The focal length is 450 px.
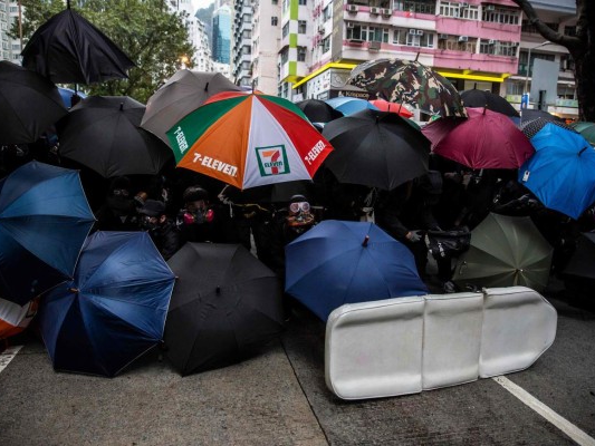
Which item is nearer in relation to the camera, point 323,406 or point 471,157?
point 323,406

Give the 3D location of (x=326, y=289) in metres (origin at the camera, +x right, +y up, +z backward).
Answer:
(0.25, -0.58, -3.90)

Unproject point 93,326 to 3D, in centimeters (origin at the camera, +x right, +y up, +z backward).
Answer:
(-170, -86, -372)

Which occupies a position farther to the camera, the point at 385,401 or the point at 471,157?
the point at 471,157

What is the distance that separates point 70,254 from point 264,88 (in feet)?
186

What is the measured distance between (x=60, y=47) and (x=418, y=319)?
5234 mm

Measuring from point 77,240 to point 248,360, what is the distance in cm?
192

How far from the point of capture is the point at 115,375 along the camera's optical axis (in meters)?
3.84

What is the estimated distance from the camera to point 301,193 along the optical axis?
520 cm

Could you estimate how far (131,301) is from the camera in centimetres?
387

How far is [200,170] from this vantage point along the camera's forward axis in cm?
414

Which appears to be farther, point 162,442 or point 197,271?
point 197,271

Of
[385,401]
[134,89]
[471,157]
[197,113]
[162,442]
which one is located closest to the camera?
[162,442]

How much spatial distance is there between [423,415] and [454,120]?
4089 mm

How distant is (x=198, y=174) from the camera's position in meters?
5.53

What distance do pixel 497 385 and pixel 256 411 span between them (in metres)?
2.14

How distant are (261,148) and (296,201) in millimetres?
775

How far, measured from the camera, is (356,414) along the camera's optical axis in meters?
3.44

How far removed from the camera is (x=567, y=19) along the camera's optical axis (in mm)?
39912

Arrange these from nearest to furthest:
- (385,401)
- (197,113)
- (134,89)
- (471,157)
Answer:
(385,401) < (197,113) < (471,157) < (134,89)

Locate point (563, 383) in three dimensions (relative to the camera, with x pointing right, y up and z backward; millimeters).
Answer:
(2397, -1446, -3988)

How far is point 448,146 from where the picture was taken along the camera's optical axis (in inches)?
228

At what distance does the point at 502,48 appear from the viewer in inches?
1502
